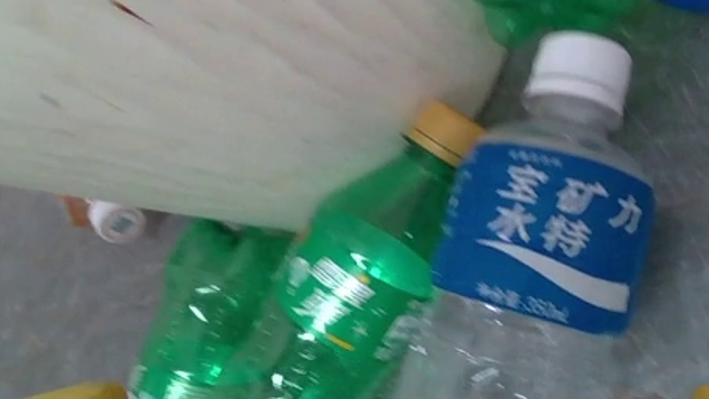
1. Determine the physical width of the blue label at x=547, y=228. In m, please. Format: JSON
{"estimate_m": 0.058}
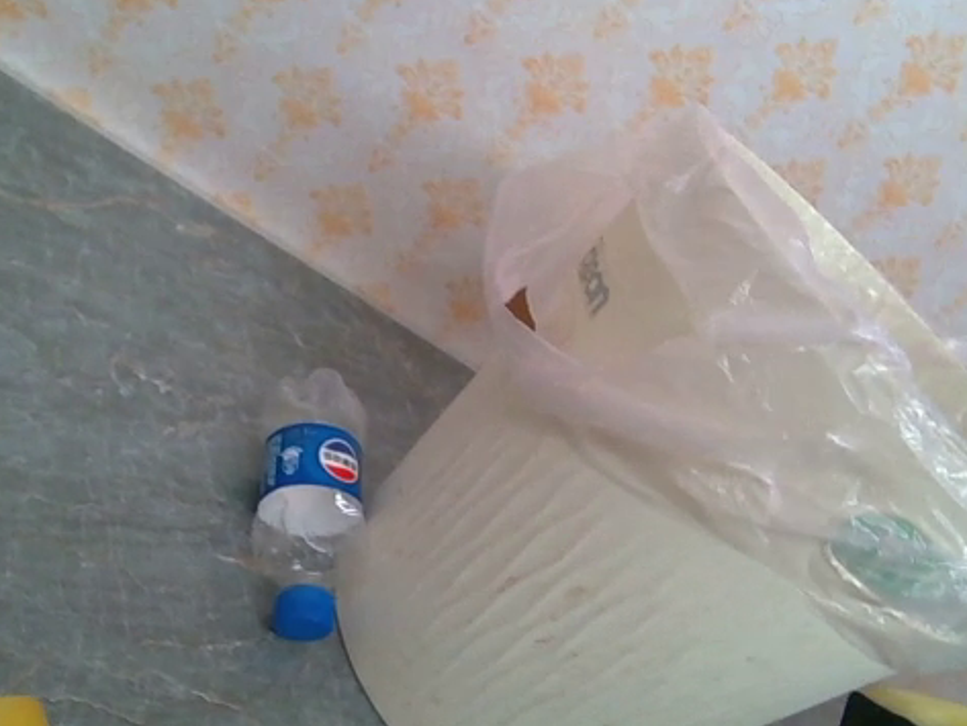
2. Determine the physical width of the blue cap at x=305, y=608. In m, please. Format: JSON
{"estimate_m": 0.031}
